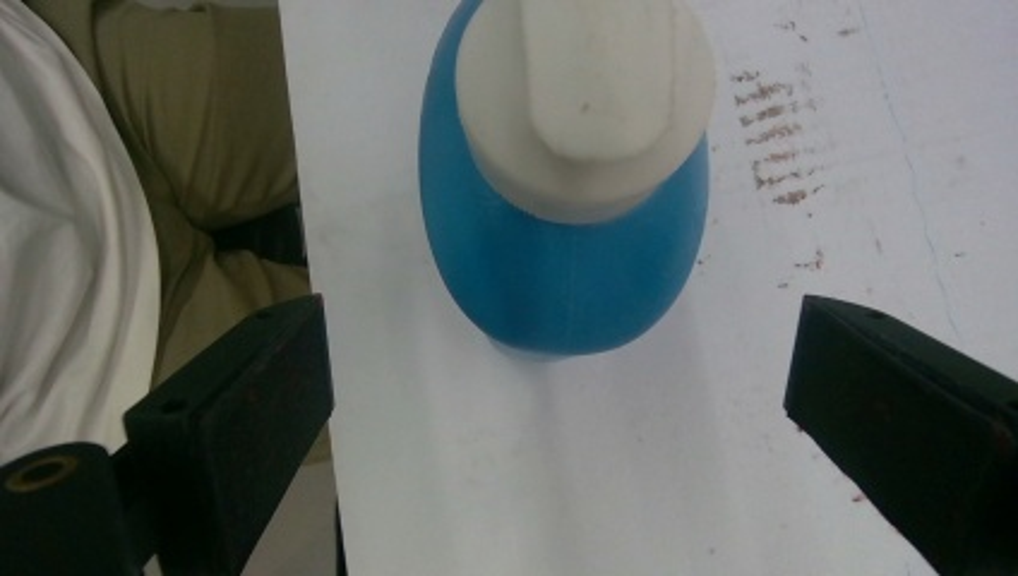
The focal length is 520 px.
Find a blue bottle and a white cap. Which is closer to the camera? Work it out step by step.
Blue bottle: at (563, 279), depth ≈ 8.2 cm
White cap: at (584, 73), depth ≈ 5.3 cm
Depths: 5.3 < 8.2
Answer: white cap
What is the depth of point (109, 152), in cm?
33.2
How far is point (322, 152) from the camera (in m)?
0.260
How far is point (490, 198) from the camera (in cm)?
7.7
